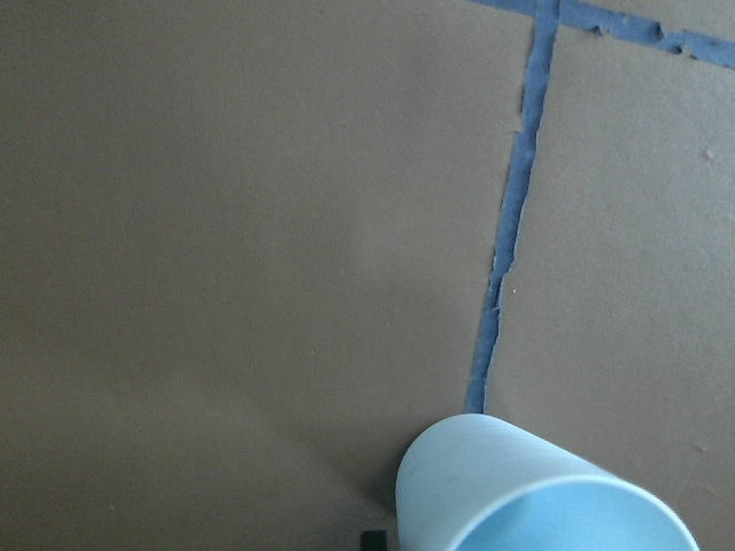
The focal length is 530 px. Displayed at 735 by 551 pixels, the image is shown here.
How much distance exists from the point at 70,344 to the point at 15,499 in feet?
0.195

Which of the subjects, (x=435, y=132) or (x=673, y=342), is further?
(x=673, y=342)

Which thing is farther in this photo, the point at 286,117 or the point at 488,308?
the point at 488,308

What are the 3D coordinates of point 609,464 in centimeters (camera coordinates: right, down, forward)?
(10.3, 7.9, 22.8)

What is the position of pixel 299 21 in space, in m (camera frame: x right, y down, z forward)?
(-0.024, -0.090, 0.186)

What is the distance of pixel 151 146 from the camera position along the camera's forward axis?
182mm

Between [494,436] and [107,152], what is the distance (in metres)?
0.166

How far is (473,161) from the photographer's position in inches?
7.97

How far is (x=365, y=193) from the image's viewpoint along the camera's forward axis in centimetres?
19.7

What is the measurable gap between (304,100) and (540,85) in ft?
0.295

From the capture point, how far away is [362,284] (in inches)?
7.89

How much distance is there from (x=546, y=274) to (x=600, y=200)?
0.121ft

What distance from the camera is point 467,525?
0.146 m

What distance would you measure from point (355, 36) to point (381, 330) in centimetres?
10.7

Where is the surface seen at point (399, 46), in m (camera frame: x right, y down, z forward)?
(0.011, -0.084, 0.193)

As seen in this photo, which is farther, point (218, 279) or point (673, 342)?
point (673, 342)

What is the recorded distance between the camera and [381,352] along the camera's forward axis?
205 mm

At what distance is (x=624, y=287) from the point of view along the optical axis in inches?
8.65

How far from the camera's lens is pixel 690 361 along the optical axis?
0.229 meters

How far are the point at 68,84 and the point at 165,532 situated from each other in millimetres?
162

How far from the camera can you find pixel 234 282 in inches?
7.57
